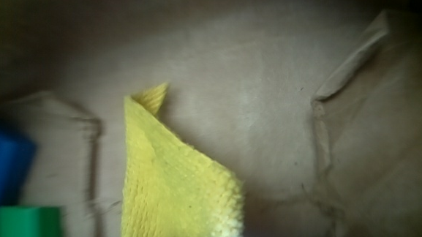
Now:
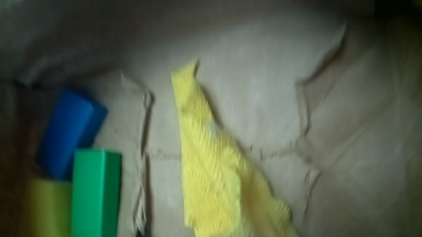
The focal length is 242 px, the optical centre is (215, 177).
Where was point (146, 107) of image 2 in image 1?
[90, 140]
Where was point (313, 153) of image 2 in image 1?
[337, 200]
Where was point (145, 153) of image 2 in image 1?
[94, 207]
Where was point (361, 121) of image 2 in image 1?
[401, 153]
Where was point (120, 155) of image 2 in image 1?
[57, 209]
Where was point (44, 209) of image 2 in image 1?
out of view
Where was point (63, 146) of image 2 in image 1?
out of view
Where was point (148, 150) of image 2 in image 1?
[99, 202]
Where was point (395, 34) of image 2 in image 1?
out of view
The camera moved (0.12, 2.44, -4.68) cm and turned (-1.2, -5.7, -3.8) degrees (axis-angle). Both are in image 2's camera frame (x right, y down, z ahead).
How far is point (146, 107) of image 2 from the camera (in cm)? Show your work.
Match in image 1: (90, 140)
Lens distortion: small
Corrected for the turn = (90, 140) rotated by (1.2, 5.7, 3.8) degrees = (121, 129)
Disparity in x = 121 − 146 = -25 px
Pixels from centre = 121 − 215 = -94 px
Depth = (focal length × move right − pixels from centre × move ahead) / disparity = (242 × 0.12 − (-94) × (-4.68)) / (-25) = (29.04 − 439.92) / (-25) = -410.88 / (-25) = 16.4 cm
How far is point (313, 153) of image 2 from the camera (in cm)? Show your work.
Match in image 1: (337, 200)
Lens distortion: small
Corrected for the turn = (337, 200) rotated by (1.2, 5.7, 3.8) degrees = (367, 205)
Disparity in x = 367 − 313 = 54 px
Pixels from centre = 367 − 215 = 152 px
Depth = (focal length × move right − pixels from centre × move ahead) / disparity = (242 × 0.12 − 152 × (-4.68)) / 54 = (29.04 − (-711.36)) / 54 = 740.4 / 54 = 13.7 cm
